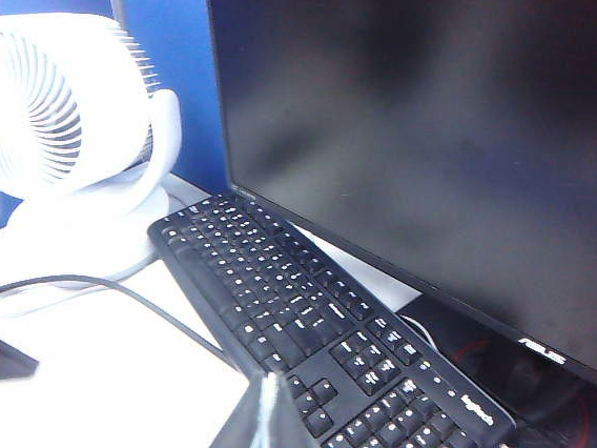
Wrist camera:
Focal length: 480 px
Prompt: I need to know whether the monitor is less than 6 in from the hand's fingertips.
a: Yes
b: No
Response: b

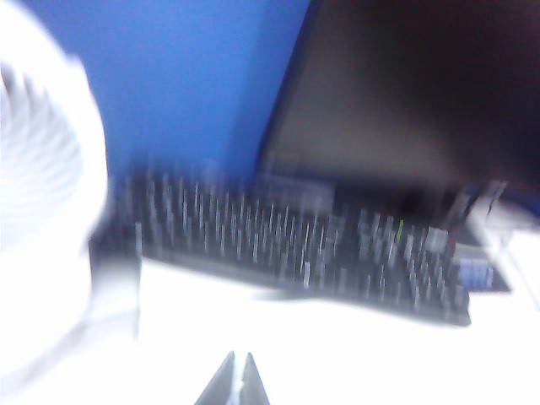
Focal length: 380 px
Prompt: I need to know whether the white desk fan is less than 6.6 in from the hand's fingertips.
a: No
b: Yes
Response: a

